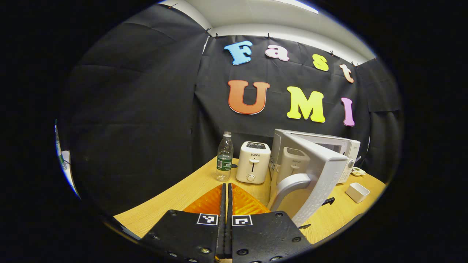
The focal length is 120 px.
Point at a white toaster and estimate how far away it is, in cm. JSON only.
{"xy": [254, 155], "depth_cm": 39.1}
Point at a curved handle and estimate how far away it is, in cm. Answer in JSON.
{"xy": [296, 182], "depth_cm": 9.2}
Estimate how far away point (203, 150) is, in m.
0.82
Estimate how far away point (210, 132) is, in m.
0.81
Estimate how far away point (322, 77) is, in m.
0.68
